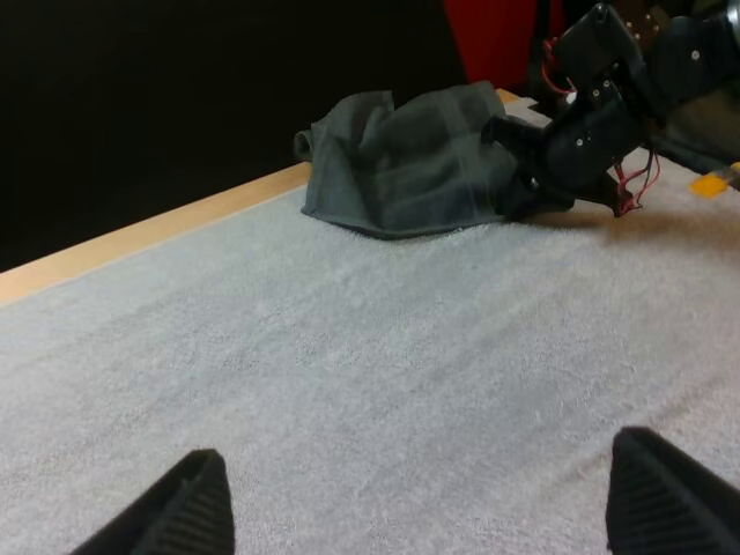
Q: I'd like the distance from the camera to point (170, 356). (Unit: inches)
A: 18.6 inches.
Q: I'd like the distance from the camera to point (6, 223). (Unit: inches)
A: 26.6 inches.
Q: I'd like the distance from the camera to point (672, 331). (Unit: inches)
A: 21.9 inches.
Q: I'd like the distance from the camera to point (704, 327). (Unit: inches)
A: 22.0 inches.
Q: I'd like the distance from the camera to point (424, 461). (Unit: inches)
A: 18.3 inches.
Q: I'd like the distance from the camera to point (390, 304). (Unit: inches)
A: 23.2 inches.
